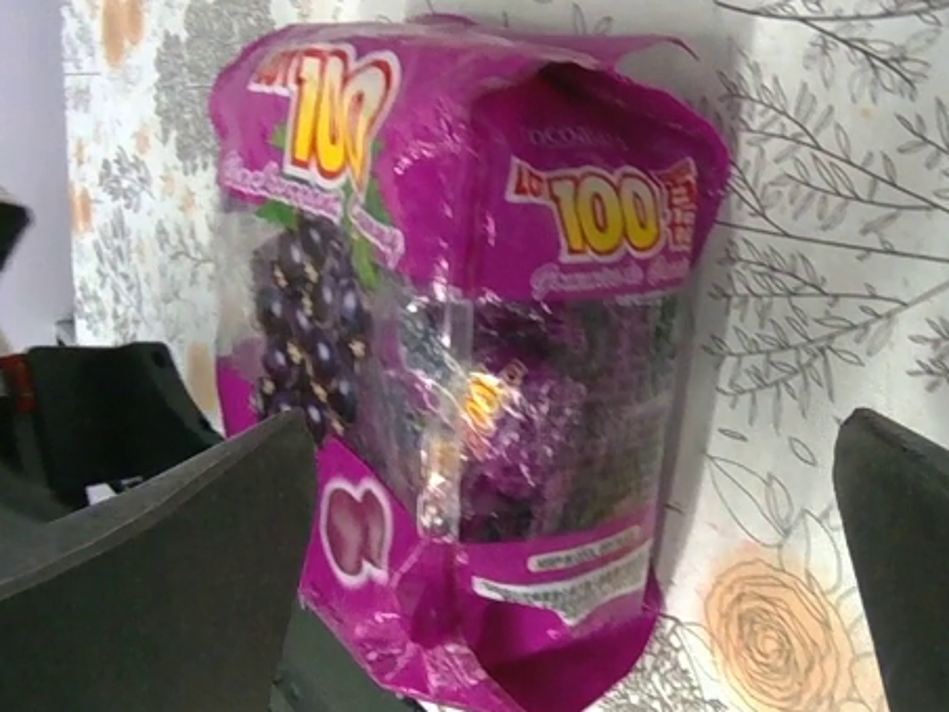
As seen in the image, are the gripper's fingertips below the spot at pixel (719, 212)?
yes
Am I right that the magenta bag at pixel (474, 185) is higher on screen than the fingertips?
yes
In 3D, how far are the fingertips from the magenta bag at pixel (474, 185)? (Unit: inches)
1.9 inches
